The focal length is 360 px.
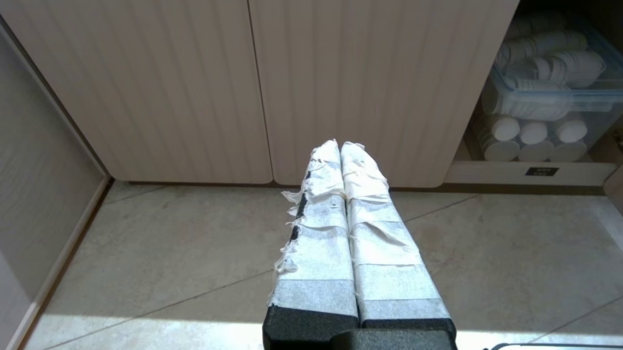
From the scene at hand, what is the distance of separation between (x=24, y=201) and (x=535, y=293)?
3.525 feet

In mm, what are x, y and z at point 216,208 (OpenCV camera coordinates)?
(-244, 86, 921)

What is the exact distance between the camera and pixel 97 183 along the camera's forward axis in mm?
934

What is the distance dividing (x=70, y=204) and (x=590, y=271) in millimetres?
1200

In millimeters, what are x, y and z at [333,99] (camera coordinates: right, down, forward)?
(42, -145, 690)

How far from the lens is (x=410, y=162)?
821 mm

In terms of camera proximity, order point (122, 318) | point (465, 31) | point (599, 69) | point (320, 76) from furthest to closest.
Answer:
point (599, 69) → point (122, 318) → point (320, 76) → point (465, 31)

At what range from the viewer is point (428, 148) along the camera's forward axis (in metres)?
0.784

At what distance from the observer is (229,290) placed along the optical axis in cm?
76.7

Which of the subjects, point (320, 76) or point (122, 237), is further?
point (122, 237)

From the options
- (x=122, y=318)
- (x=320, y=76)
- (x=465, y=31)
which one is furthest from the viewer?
(x=122, y=318)

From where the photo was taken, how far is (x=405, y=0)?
54.2 cm

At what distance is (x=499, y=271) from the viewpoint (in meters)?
0.791

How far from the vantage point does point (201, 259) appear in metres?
0.821

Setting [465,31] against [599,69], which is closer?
[465,31]

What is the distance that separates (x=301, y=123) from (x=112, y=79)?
0.374 metres

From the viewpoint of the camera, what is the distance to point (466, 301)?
0.749 m

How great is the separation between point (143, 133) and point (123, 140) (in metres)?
0.064

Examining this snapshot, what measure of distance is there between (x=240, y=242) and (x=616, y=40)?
100.9 cm

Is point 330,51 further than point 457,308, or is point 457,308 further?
point 457,308

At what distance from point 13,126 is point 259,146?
472 mm

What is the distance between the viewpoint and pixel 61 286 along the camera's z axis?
77.8 cm

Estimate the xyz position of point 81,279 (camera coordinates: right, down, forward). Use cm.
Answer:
(-51.2, 23.4, 78.8)
